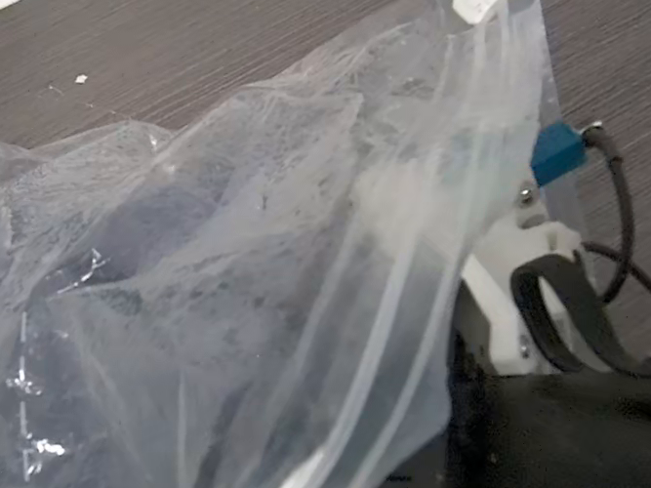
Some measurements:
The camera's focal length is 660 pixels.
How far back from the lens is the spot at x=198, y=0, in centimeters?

approximately 46.4 cm

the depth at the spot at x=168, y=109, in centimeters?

approximately 39.4 cm

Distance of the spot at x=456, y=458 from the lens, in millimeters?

approximately 143 mm

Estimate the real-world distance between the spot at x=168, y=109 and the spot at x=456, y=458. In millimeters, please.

approximately 302 mm

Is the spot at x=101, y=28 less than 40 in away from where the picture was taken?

yes

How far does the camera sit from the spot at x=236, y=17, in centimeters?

approximately 45.1 cm

